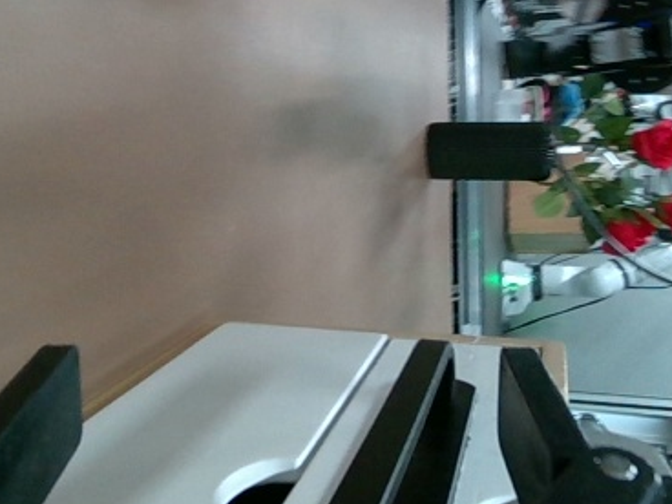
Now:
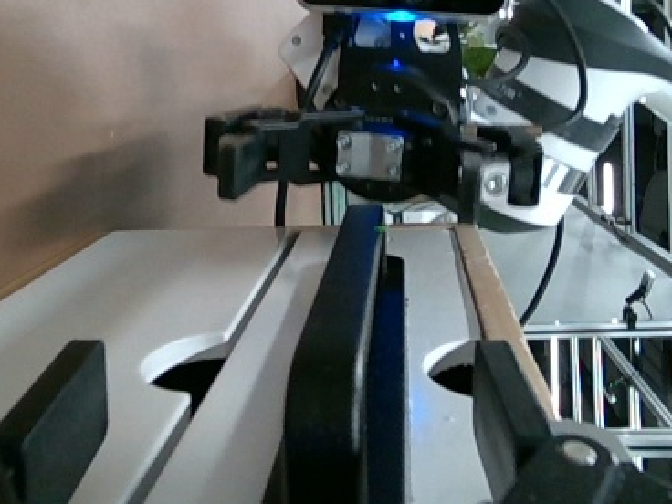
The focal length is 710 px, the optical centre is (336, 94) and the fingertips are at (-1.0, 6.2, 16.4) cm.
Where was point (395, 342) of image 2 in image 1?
[444, 489]
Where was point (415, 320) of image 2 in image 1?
[470, 464]
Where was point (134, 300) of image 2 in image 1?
[225, 409]
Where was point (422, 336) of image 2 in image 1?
[472, 486]
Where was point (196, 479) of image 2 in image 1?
out of view
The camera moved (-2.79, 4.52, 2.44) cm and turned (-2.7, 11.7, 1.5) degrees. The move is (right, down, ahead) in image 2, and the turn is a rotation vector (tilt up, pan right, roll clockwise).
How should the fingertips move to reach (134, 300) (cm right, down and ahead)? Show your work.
In image 1: (225, 409)
Lens distortion: small
Corrected for the turn = (225, 409) rotated by (2.7, -11.7, -1.5) degrees = (82, 390)
Shift in y = 390 − 300 = 90 px
Pixels from centre = 390 − 94 = 296 px
Depth = (focal length × move down − pixels from centre × move ahead) / shift = (710 × 4.52 − 296 × 2.44) / 90 = (3209.2 − 722.24) / 90 = 2486.96 / 90 = 27.6 cm
Right of the camera = (x − centre x) × depth / focal length = (134 − 336) × 27.6 / 710 = -7.9 cm
Down from the camera = (y − centre y) × depth / focal length = (300 − 94) × 27.6 / 710 = 8.0 cm
From the fingertips = (right, down, depth) − fingertips = (-7.9, 8.0, 27.6) − (-1.0, 6.2, 16.4) = (-6.9, 1.8, 11.2) cm
Would closing now pinch that exact spot? no
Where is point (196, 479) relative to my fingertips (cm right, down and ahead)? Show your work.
In image 1: out of view, so can't triangulate
Depth by eye ≈ 15.6 cm
Right of the camera = (x − centre x) × depth / focal length = (196 − 336) × 15.6 / 710 = -3.1 cm
Down from the camera = (y − centre y) × depth / focal length = (479 − 94) × 15.6 / 710 = 8.5 cm
From the fingertips = (right, down, depth) − fingertips = (-3.1, 8.5, 15.6) − (-1.0, 6.2, 16.4) = (-2.1, 2.3, -0.8) cm
Would closing now pinch that exact spot? no
